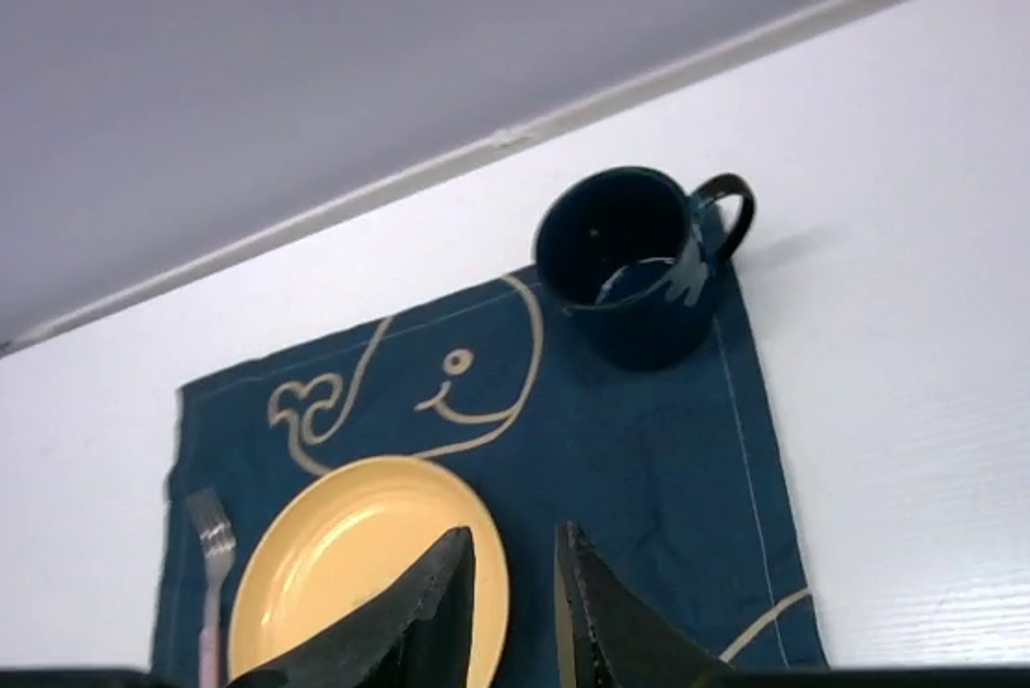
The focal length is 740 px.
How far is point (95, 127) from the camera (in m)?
0.551
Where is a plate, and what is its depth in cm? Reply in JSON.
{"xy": [343, 540], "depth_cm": 48.4}
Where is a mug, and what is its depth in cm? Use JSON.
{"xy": [628, 266], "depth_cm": 44.1}
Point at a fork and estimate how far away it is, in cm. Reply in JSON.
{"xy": [208, 516], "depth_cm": 54.5}
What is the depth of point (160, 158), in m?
0.582
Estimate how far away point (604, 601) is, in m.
0.101
